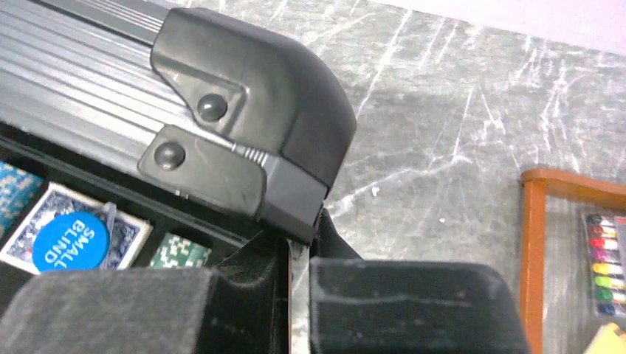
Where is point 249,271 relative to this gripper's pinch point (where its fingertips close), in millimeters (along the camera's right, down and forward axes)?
(-11, 4, -74)

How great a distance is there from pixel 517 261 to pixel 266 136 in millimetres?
347

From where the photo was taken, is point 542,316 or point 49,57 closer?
point 49,57

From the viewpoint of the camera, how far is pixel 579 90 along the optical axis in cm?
39.9

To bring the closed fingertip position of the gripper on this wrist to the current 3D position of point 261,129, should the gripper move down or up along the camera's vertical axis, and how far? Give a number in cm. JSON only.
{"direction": "up", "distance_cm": 3.0}

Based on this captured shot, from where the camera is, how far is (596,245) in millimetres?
314

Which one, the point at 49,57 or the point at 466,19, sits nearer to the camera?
the point at 49,57

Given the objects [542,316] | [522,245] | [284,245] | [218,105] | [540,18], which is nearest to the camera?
[218,105]

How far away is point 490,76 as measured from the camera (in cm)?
39.5

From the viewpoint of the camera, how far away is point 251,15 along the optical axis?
1.286 ft

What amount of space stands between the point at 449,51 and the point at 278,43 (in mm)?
385

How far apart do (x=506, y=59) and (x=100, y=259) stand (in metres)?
0.481

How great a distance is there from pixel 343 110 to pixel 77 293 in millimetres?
74

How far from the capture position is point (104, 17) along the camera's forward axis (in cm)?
7.8

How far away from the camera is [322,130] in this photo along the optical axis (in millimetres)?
86

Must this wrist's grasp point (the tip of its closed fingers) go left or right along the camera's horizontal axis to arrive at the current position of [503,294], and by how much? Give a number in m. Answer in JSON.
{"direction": "right", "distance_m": 0.025}

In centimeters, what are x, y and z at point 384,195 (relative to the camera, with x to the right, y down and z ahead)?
(7.0, 2.1, 33.9)

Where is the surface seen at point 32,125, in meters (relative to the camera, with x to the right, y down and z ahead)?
(-0.065, -0.012, 0.072)

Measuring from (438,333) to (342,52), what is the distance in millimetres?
394

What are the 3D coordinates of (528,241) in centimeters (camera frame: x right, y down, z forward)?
(20.7, 6.5, 31.2)

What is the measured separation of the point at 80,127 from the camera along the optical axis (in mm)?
73

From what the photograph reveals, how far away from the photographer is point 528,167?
14.26 inches

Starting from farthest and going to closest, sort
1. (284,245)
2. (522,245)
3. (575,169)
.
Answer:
(575,169), (522,245), (284,245)

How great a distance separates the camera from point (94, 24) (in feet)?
0.254

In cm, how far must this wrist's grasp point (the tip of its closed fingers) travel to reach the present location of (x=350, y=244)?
18.2

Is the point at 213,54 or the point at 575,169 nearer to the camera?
the point at 213,54

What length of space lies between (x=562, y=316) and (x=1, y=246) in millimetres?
480
